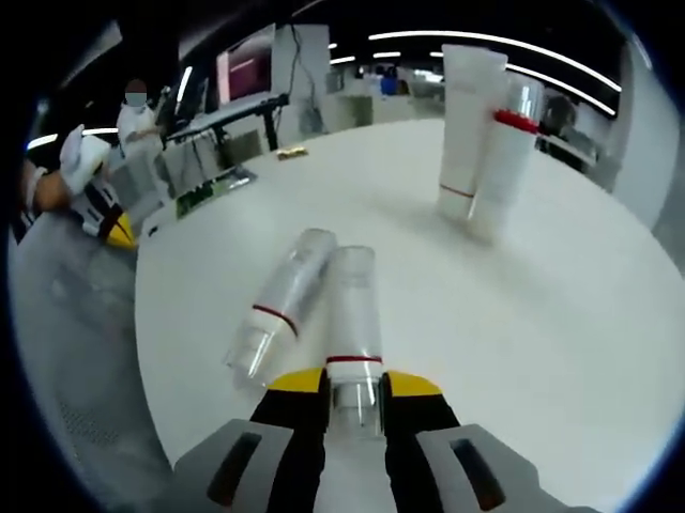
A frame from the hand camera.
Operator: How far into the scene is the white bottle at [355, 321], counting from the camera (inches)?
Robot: It's 4.7 in away.
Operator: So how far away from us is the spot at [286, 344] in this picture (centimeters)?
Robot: I'd estimate 12.2 cm.
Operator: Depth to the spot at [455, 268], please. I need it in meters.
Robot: Roughly 0.180 m.
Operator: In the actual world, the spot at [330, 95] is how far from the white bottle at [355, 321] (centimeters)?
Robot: Just about 363.6 cm.
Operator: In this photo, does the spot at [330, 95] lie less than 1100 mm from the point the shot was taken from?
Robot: no
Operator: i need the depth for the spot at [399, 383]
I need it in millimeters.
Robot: It's roughly 90 mm from the lens.
